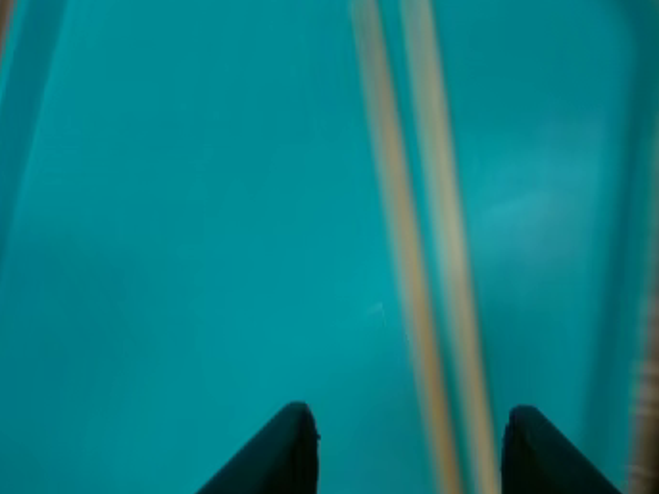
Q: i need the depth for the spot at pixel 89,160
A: 31.0 cm
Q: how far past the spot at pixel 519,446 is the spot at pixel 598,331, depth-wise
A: 15.5 cm
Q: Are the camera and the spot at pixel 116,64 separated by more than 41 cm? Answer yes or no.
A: no
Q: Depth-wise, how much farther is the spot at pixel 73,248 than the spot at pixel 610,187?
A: 6.3 cm
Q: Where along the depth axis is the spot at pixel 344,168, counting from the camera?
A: 27.7 cm
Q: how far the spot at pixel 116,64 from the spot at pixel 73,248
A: 9.1 cm
